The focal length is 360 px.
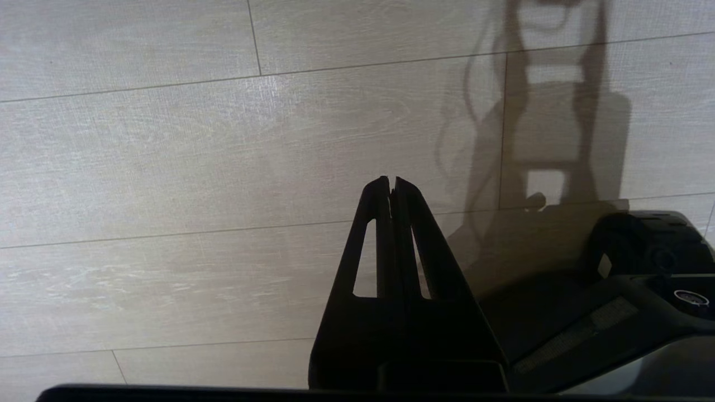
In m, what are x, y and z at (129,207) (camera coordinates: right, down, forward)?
(-0.315, 0.006, 0.495)

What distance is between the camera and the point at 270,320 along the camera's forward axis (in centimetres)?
55.9

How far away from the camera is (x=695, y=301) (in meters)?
0.294

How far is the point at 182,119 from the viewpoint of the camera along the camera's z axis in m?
0.449

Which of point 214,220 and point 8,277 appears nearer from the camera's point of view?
point 214,220

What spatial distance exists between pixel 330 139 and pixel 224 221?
18.8cm

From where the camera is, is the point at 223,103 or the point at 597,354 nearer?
the point at 597,354

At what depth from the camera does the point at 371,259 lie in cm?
51.6

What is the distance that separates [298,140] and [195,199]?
165mm

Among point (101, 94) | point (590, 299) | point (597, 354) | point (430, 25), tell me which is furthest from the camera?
point (101, 94)

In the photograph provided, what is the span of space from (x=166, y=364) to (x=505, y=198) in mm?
596

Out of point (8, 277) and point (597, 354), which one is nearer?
point (597, 354)

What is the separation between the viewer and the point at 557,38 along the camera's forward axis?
0.408 metres

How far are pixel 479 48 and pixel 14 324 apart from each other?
0.800 m

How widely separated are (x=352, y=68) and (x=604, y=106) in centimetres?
30.6

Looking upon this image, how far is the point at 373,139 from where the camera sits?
1.491ft

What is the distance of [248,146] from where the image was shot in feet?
1.509

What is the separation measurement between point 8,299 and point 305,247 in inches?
18.88

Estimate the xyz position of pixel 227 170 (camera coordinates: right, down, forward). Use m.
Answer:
(-0.172, -0.043, 0.472)

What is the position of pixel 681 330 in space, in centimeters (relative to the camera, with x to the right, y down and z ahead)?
(23.3, 9.2, 26.1)

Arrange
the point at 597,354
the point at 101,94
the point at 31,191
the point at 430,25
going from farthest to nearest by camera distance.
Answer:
the point at 31,191 > the point at 101,94 > the point at 430,25 > the point at 597,354

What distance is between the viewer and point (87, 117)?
451mm

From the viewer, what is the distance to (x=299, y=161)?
1.530 feet
